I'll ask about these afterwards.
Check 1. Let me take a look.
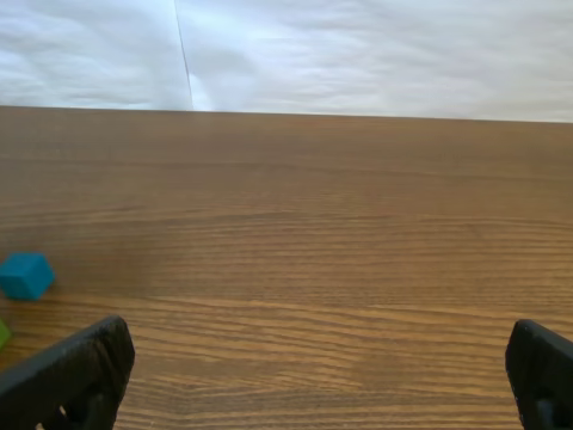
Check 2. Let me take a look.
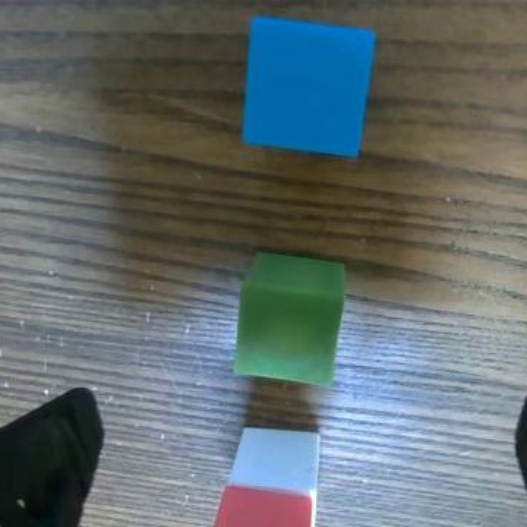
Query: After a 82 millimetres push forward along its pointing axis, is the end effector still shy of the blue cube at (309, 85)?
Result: No
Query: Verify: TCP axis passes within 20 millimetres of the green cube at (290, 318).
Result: Yes
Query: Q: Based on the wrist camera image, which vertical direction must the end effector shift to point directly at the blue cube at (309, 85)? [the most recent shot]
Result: Up, in the camera frame.
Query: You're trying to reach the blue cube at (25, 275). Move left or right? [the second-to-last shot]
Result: Left, no doubt.
